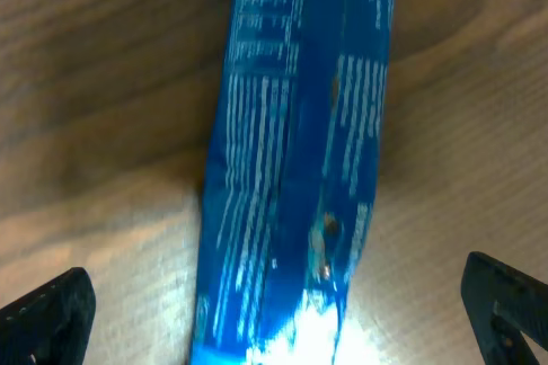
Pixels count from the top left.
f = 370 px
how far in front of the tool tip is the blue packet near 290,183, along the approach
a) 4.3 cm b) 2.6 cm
b) 2.6 cm
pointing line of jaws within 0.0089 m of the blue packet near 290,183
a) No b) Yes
a) No
